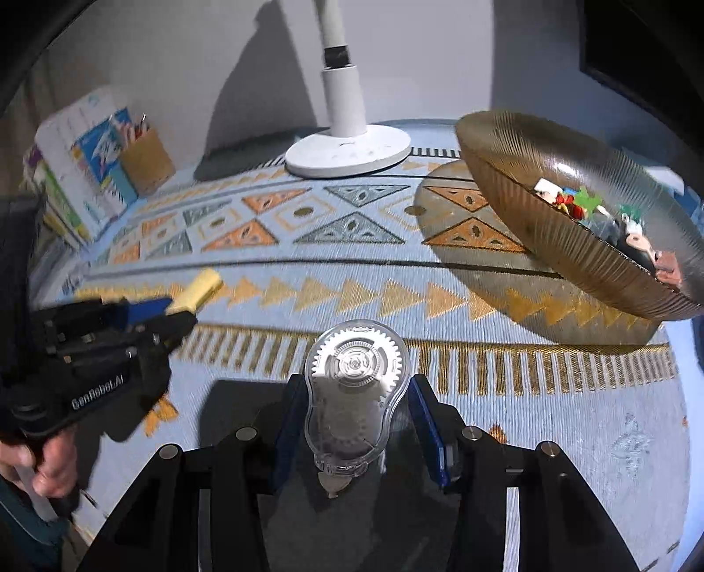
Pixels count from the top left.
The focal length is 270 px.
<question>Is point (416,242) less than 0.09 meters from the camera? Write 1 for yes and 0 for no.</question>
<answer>0</answer>
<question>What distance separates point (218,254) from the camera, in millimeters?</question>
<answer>214 millimeters</answer>
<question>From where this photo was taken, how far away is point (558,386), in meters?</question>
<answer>0.113 meters</answer>
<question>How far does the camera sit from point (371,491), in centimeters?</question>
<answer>10.1 centimeters</answer>
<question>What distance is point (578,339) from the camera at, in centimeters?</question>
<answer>12.5 centimeters</answer>
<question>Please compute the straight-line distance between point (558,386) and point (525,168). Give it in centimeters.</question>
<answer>23.2 centimeters</answer>
